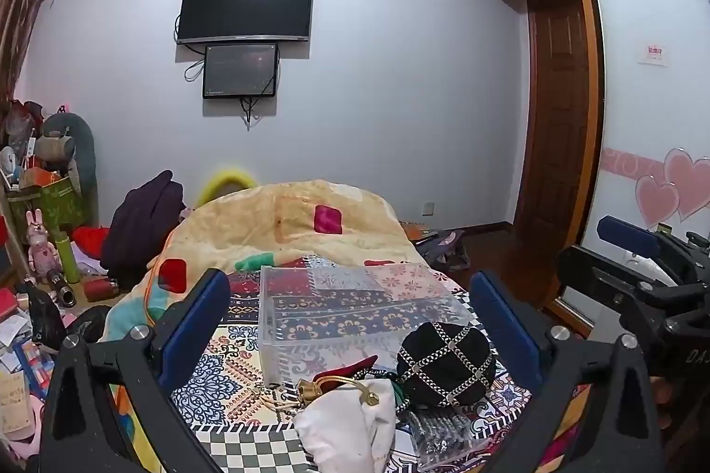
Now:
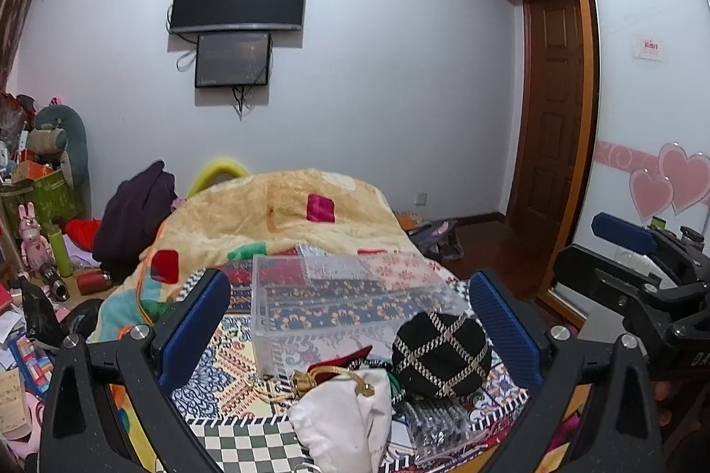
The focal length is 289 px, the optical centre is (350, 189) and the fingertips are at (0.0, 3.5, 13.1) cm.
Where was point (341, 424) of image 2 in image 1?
[345, 432]
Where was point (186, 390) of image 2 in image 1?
[193, 397]
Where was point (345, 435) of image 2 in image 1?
[349, 442]
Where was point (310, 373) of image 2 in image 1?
[316, 381]
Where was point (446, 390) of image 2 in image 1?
[450, 399]
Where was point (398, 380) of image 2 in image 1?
[402, 389]
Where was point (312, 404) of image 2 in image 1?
[317, 413]
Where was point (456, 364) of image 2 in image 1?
[460, 374]
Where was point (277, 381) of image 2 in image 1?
[283, 390]
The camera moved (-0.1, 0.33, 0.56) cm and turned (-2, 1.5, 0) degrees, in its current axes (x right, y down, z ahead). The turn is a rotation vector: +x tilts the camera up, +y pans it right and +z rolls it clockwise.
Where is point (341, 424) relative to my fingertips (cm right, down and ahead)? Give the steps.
Match in image 1: (345, 432)
Lens distortion: too large to triangulate
Estimated depth: about 17.6 cm
Right of the camera: about -0.8 cm
Down from the camera: about 19.1 cm
From the fingertips = (right, down, depth) - fingertips = (-0.8, 19.1, 17.6) - (0.0, 3.5, 13.1) = (-0.8, 15.6, 4.5) cm
If I closed now, would that point be between the fingertips? no
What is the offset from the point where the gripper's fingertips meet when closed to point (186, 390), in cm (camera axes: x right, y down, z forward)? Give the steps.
Match in image 1: (193, 397)
Lens distortion: too large to triangulate
Estimated depth: about 21.4 cm
Right of the camera: about -17.6 cm
Down from the camera: about 21.6 cm
From the fingertips = (right, down, depth) - fingertips = (-17.6, 21.6, 21.4) - (0.0, 3.5, 13.1) = (-17.6, 18.1, 8.3) cm
If I closed now, would that point be between the fingertips? no
